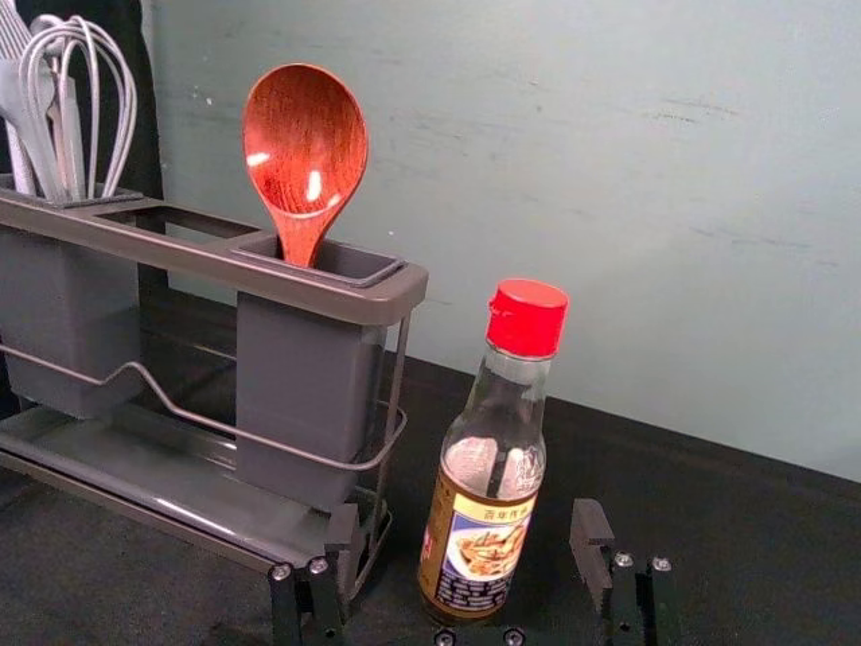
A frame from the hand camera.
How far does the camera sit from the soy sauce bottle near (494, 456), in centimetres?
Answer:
21.9 centimetres.
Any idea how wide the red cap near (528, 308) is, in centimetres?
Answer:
I'd say 2.8 centimetres.
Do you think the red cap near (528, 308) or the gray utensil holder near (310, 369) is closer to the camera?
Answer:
The red cap, by the look of it.
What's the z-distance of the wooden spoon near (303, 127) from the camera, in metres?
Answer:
I'd estimate 0.246 metres.
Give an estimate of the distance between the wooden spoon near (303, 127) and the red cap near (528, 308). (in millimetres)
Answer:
Estimated: 138 millimetres.
